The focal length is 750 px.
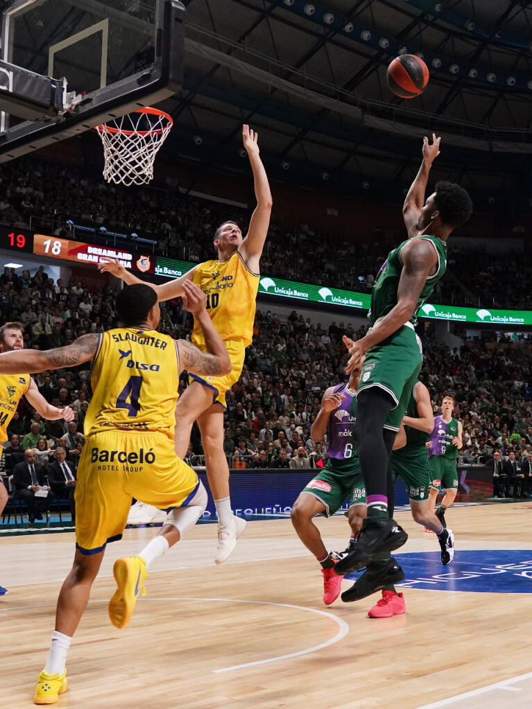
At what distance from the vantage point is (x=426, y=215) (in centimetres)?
492

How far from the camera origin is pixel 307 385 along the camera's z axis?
24.7 m

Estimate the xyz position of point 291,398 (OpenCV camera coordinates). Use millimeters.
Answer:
(766, 1305, 22531)

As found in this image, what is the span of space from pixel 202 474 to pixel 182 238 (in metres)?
14.4

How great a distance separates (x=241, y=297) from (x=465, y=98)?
29937mm

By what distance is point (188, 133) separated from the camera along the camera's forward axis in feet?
95.3

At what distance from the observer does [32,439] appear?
44.8 feet

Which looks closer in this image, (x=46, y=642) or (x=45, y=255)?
(x=46, y=642)

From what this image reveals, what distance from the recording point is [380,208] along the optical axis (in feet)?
120

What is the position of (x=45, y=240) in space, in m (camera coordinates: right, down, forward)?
(-6.34, -3.27, 21.70)

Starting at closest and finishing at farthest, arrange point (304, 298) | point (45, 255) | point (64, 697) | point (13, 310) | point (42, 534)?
1. point (64, 697)
2. point (42, 534)
3. point (13, 310)
4. point (45, 255)
5. point (304, 298)

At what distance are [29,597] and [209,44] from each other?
22.9m

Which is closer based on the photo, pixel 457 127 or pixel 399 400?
pixel 399 400

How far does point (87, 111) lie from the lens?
6391mm

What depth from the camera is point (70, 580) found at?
11.9 ft

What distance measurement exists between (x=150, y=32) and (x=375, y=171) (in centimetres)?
2956

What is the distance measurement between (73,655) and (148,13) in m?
4.92

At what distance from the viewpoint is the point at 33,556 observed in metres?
9.16

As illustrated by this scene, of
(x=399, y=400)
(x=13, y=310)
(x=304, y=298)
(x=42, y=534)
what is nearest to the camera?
(x=399, y=400)

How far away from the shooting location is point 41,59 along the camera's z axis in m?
6.62

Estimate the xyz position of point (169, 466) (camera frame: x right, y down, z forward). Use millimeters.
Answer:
(-486, 563, 3803)

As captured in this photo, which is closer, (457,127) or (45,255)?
(45,255)

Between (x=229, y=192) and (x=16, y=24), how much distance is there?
2576 cm
